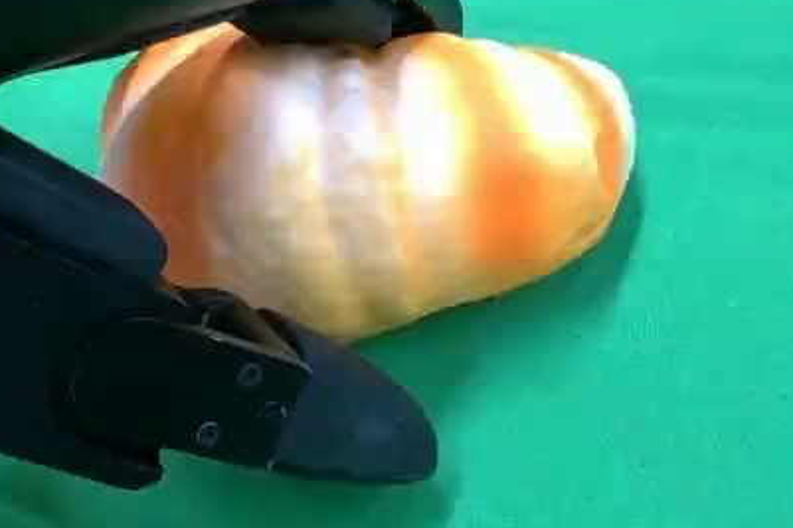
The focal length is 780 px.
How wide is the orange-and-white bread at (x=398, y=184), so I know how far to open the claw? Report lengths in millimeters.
48 millimeters
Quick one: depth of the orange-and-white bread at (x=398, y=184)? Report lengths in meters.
Approximately 0.121 meters.
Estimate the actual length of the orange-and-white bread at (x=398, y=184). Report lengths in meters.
I'd guess 0.090 meters.
